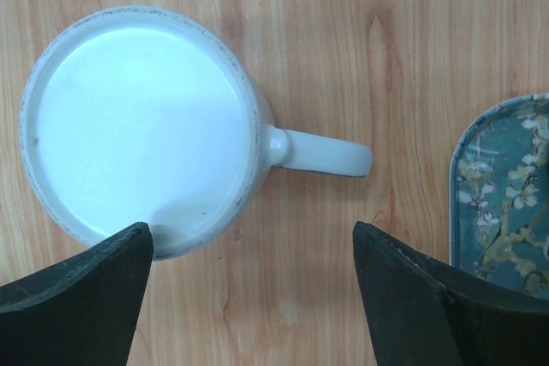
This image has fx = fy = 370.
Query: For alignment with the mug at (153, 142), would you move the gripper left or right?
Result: left
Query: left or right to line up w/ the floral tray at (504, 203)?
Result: right
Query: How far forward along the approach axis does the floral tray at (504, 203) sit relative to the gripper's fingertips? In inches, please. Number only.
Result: 2.4
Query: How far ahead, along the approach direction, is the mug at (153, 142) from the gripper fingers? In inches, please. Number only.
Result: 1.0
